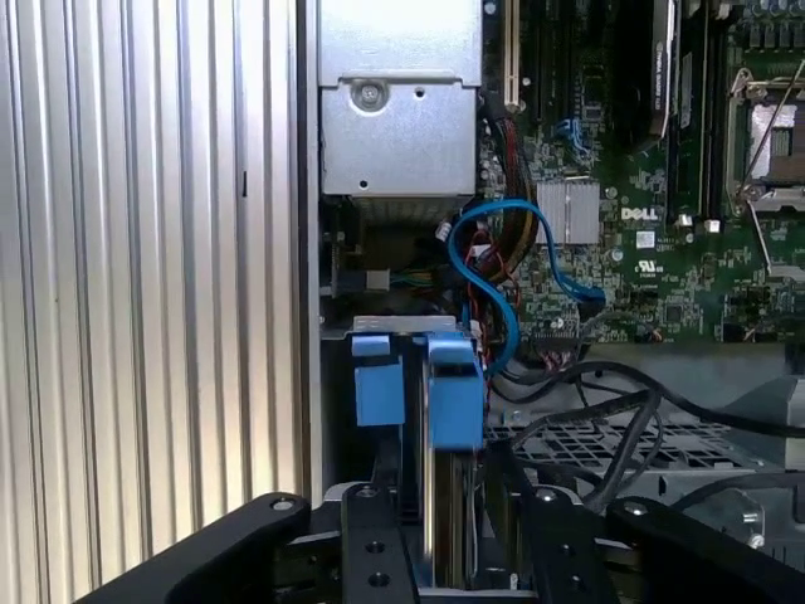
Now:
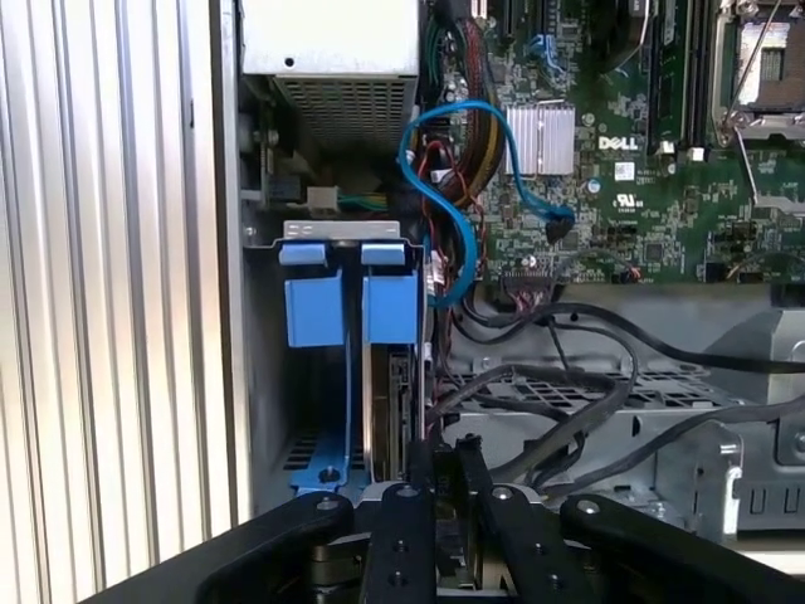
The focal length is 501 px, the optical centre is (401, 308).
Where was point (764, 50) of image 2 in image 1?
[773, 130]
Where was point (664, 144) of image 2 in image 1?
[683, 217]
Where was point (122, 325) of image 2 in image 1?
[177, 380]
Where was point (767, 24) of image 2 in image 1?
[779, 107]
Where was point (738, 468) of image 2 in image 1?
[760, 536]
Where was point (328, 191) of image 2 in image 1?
[382, 274]
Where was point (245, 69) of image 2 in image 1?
[326, 191]
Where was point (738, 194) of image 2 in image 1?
[752, 260]
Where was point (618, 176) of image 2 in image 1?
[639, 244]
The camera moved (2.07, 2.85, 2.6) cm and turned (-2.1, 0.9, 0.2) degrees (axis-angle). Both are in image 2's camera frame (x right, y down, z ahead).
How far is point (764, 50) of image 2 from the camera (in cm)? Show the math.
Same point in image 1: (773, 130)
Lens distortion: small
Without the rotation = (773, 130) rotated by (2.1, -0.9, -0.2) degrees = (765, 110)
Parallax in y = 110 - 50 = 60 px
Pixels from centre = 110 - 308 = -198 px
Depth = (focal length * move down - pixels from centre * move ahead) / parallax = (501 * 2.85 - (-198) * 2.6) / 60 = (1427.85 - (-514.8)) / 60 = 1942.65 / 60 = 32.4 cm
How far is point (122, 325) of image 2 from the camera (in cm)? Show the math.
Same point in image 1: (177, 380)
Lens distortion: small
Without the rotation = (177, 380) rotated by (2.1, -0.9, -0.2) degrees = (169, 363)
Parallax in x = 169 - 122 = 47 px
Pixels from centre = 169 - 401 = -232 px
Depth = (focal length * move right - pixels from centre * move ahead) / parallax = (501 * 2.07 - (-232) * 2.6) / 47 = (1037.07 - (-603.2)) / 47 = 1640.27 / 47 = 34.9 cm
